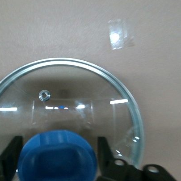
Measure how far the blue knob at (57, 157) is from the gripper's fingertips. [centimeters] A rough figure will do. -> roughly 3 centimeters
